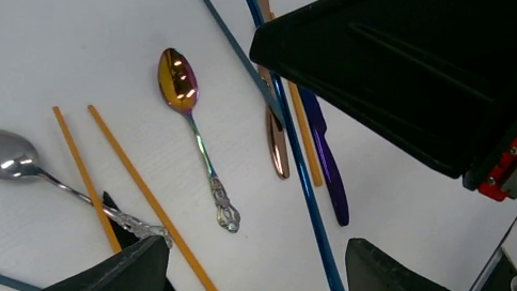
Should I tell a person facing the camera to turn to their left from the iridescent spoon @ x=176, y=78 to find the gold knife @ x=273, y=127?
Yes.

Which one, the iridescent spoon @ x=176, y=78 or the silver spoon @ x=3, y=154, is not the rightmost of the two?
The silver spoon.

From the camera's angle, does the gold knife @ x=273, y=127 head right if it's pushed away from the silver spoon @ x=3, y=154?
Yes.

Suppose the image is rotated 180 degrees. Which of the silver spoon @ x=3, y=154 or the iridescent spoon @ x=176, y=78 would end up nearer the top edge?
The silver spoon.

